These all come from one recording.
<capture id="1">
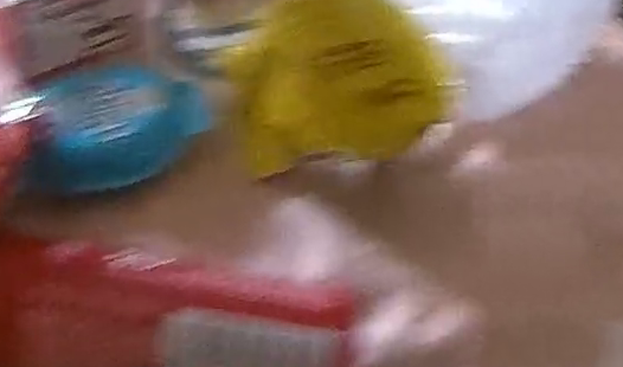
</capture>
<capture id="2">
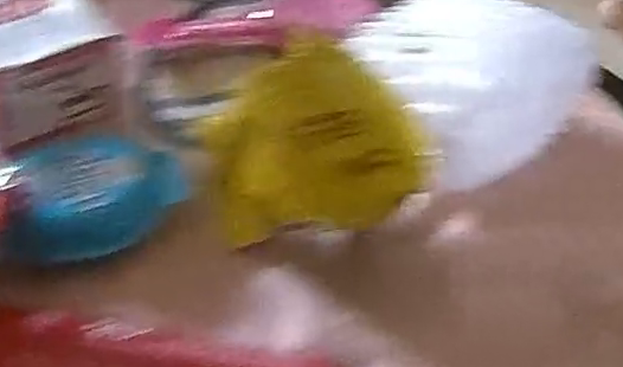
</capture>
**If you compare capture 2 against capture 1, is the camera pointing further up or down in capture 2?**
Up

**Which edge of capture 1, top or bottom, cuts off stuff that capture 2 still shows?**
Top

